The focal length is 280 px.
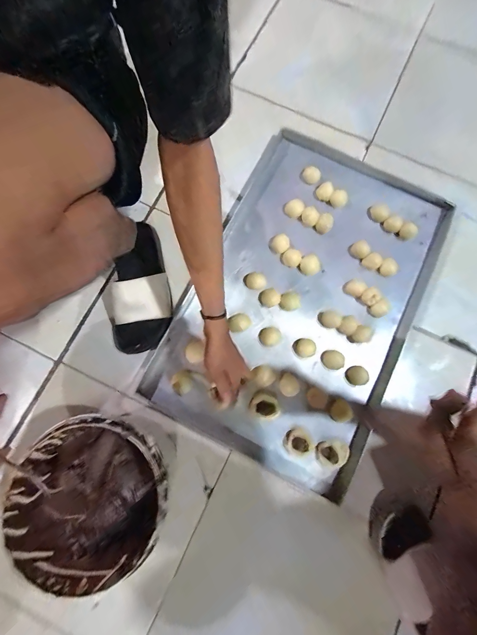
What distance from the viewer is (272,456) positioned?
22.02 inches

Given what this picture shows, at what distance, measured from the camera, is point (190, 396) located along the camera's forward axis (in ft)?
1.886

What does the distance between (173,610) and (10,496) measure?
32.5 cm

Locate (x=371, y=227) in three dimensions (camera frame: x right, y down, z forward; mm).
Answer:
(315, -213, 664)

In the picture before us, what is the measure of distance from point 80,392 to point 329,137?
0.821 metres

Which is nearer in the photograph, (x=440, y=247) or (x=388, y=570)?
(x=388, y=570)

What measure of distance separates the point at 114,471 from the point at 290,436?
0.324 metres

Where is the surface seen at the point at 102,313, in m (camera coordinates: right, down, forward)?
(-0.294, -0.009, 0.609)

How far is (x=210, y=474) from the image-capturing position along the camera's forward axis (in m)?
0.556

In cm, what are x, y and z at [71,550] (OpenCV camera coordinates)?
(-25.6, 35.8, 43.2)

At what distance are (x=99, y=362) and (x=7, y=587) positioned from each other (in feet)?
1.374

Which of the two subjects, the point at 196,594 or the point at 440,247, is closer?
the point at 196,594

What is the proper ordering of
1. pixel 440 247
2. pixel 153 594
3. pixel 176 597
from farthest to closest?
1. pixel 440 247
2. pixel 153 594
3. pixel 176 597

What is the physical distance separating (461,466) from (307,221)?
1.786 ft

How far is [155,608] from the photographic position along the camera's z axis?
529 millimetres

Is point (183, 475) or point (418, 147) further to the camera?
point (418, 147)

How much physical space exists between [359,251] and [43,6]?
0.661m

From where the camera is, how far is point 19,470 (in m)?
0.405

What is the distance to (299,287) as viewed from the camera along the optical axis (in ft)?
2.134

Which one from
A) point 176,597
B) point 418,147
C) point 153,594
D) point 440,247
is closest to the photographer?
point 176,597

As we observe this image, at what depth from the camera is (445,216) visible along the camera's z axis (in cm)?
65.5

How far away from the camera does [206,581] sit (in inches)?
19.79

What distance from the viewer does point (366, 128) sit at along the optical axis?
0.807m
